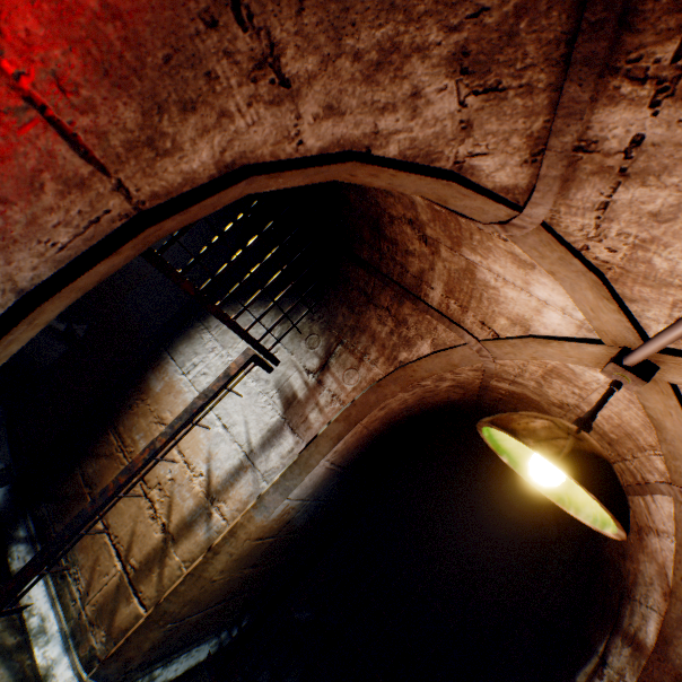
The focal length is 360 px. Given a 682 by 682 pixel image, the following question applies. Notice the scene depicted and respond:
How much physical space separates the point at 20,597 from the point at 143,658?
0.82 meters

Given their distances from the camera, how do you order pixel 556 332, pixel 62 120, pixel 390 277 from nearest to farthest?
1. pixel 62 120
2. pixel 556 332
3. pixel 390 277

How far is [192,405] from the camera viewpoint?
2.24 meters

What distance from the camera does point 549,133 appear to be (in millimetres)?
717

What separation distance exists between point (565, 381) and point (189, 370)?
243 cm

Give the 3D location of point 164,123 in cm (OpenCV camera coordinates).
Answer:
(-29, -35, 58)

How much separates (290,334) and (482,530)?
4.90 metres

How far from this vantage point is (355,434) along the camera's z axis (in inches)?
96.0

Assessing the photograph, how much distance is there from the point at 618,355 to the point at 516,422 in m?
0.44

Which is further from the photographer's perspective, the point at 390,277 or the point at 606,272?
the point at 390,277

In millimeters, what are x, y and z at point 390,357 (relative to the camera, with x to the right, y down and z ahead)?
(302, 102, 2214)

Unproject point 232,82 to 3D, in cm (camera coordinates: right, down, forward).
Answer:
(-18, -42, 58)

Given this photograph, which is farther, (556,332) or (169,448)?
(169,448)

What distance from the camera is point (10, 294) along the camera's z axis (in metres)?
0.62

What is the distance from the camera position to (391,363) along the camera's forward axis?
87.2 inches

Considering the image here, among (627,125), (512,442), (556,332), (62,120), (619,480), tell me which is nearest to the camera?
(62,120)

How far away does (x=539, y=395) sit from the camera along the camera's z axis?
2015 mm

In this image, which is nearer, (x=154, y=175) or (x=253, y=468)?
(x=154, y=175)

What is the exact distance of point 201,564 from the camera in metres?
2.16

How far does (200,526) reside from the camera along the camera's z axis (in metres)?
2.24

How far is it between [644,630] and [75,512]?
3324 mm

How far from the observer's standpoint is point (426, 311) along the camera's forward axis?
1.96 meters

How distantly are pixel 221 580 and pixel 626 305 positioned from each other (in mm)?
2658
